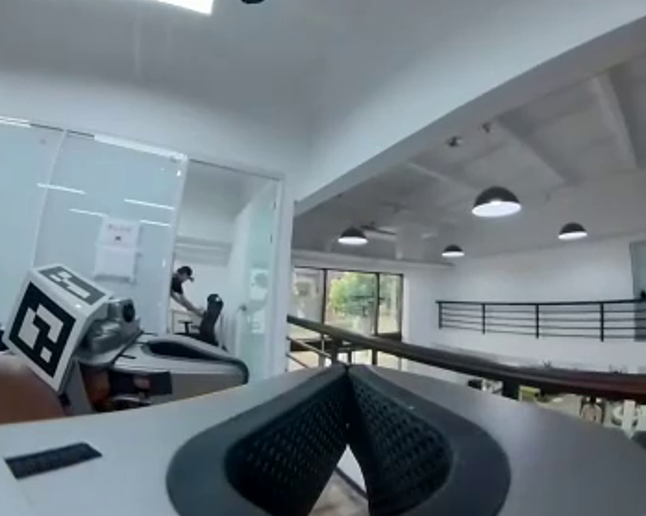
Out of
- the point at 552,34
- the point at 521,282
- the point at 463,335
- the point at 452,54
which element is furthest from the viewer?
the point at 463,335

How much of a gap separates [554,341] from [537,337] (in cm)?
38.8

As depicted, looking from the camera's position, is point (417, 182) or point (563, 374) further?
point (417, 182)

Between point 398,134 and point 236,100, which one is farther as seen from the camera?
point 236,100

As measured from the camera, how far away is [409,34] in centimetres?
143.9

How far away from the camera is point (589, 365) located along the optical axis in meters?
4.062

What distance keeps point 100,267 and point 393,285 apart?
6492 millimetres

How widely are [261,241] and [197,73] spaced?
182.6 centimetres

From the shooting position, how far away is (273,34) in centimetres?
214.0

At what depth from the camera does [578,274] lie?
14.759ft

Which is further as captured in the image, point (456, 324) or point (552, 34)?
point (456, 324)

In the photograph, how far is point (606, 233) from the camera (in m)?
3.958

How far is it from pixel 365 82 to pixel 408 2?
0.686 m

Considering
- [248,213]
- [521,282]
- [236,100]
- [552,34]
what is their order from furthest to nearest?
[521,282], [248,213], [236,100], [552,34]

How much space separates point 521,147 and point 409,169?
1.838 m

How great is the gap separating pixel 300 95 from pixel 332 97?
1.907ft

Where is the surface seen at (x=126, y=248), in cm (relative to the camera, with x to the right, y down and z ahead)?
(-158.7, -4.1, 206.5)

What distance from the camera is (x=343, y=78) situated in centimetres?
218.1

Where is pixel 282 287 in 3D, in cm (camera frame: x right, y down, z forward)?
(-38.1, 27.9, 263.1)

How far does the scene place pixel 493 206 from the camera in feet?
8.145

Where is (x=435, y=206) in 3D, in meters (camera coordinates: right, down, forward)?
(2.472, -1.116, 5.720)

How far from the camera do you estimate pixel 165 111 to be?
2195mm

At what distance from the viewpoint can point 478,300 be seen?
650.5 cm
